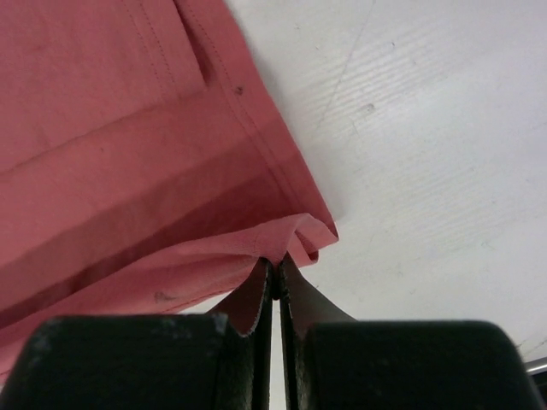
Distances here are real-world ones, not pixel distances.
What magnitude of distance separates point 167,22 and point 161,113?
0.043 metres

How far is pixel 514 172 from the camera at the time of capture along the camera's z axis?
19.9 centimetres

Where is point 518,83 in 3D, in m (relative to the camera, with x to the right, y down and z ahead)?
(0.122, -0.065, 0.170)

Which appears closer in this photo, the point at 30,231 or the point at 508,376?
the point at 508,376

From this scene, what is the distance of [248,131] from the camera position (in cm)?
17.8

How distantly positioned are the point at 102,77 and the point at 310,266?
6.56 inches

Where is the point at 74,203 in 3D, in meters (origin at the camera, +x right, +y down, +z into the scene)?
(-0.124, -0.004, 0.201)

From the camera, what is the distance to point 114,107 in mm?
167

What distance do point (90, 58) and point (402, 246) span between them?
0.689 feet

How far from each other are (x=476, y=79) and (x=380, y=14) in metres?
0.061

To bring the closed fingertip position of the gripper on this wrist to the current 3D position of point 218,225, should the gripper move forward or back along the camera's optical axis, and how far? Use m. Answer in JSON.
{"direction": "forward", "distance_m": 0.059}

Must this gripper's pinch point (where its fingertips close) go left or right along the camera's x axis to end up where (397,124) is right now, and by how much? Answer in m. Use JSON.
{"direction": "right", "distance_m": 0.064}

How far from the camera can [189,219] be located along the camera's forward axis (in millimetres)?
206

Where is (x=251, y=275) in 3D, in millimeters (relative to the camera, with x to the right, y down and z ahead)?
(-10, 22, 116)

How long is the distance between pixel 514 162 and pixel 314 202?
0.393ft

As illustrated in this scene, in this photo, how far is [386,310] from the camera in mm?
266

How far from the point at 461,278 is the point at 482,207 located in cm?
6.5

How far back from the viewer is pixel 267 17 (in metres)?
0.151

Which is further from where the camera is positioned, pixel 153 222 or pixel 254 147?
pixel 153 222

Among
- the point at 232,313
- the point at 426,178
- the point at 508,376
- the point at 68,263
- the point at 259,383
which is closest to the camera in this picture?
the point at 508,376

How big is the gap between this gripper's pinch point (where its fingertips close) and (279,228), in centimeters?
2.1

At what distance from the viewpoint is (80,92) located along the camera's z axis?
0.535 ft

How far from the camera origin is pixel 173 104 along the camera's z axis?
0.170 metres

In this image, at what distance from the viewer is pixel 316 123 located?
0.179 metres

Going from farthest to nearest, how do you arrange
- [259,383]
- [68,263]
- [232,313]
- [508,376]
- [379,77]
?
[68,263] → [379,77] → [232,313] → [259,383] → [508,376]

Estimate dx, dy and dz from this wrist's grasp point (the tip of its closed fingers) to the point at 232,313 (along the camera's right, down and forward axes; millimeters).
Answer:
(-10, 7, -66)

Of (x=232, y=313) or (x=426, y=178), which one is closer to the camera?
(x=232, y=313)
